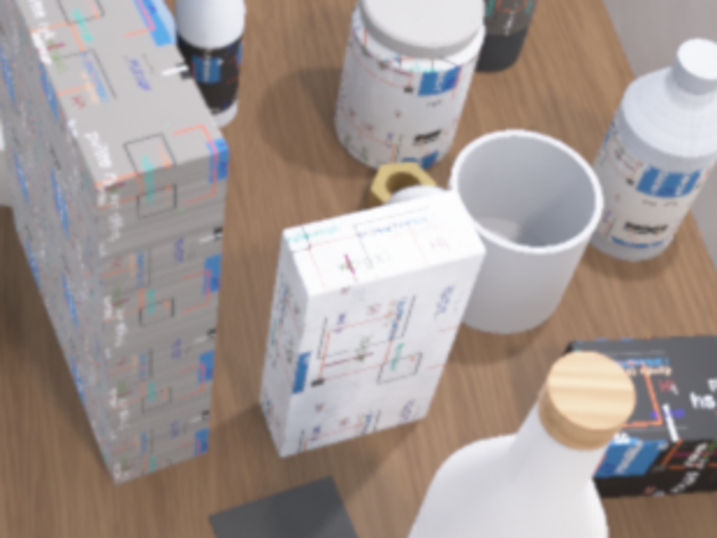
[request] What's the depth of the mug near (527, 212) in this frame?
[reply] 85.0 cm
[request] How much distance separates the camera from point (504, 474)?
[reply] 50.3 cm
[request] Estimate the camera's range to point (664, 349).
[reply] 74.0 cm
[request] Point (112, 242) closer than 100 cm to the lens? Return a boolean.
[reply] true
[request] Let me know the depth of point (247, 286).
[reply] 81.4 cm
[request] Looking at this photo, what's the depth of point (497, 425)?
[reply] 78.3 cm
[request] Not the pixel distance, the real one: how far is the mug near (527, 212) from point (664, 349)?
[reply] 15.0 cm
